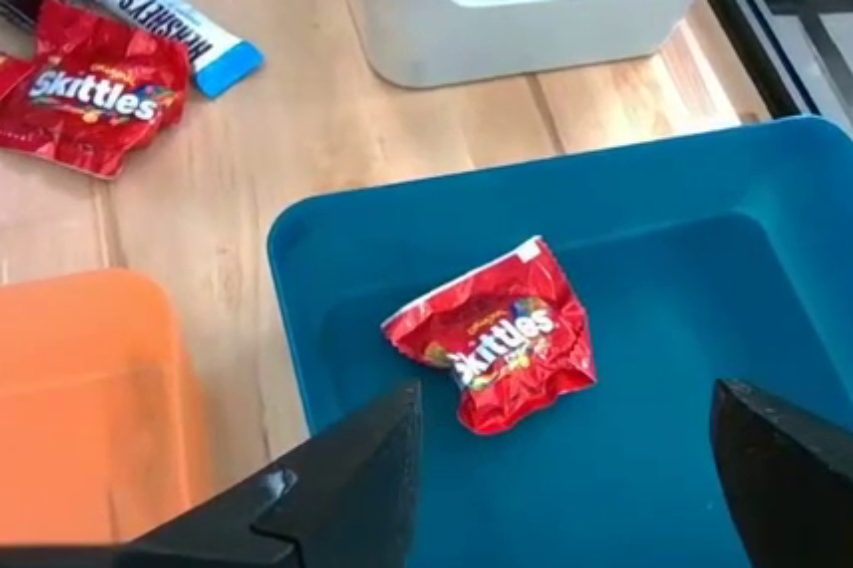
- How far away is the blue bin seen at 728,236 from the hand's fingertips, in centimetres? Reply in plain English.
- Straight-line range from the fingertips to the blue bin seen at 728,236: 25.2 cm.
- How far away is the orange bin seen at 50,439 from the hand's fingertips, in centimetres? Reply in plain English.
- Straight-line range from the fingertips to the orange bin seen at 50,439: 22.8 cm.
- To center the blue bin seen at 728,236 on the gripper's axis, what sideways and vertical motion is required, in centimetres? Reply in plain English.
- The alignment correction needed for the blue bin seen at 728,236 in the end effector's frame is 9.4 cm right and 3.0 cm down.
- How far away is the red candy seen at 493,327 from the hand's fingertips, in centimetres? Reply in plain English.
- Straight-line range from the fingertips to the red candy seen at 493,327: 16.5 cm.
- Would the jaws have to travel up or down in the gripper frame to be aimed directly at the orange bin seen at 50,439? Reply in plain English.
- To aim directly at the orange bin seen at 50,439, the end effector must shift, in its own frame, down.
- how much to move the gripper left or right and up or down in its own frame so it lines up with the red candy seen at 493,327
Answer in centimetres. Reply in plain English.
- The alignment correction needed for the red candy seen at 493,327 in gripper coordinates is 2.4 cm left and 4.9 cm down.
